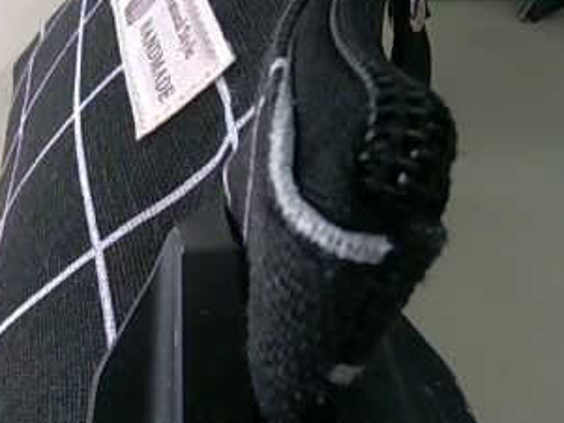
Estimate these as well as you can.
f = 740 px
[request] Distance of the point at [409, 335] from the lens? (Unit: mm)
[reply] 73 mm
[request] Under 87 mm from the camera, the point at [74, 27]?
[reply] No
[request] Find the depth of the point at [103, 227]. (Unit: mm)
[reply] 140 mm
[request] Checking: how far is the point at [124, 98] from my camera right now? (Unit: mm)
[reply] 163 mm
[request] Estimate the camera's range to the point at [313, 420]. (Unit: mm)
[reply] 63 mm
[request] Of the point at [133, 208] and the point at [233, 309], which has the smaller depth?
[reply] The point at [233, 309]
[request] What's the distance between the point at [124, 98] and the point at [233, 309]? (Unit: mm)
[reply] 106 mm
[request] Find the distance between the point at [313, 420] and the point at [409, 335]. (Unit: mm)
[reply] 15 mm
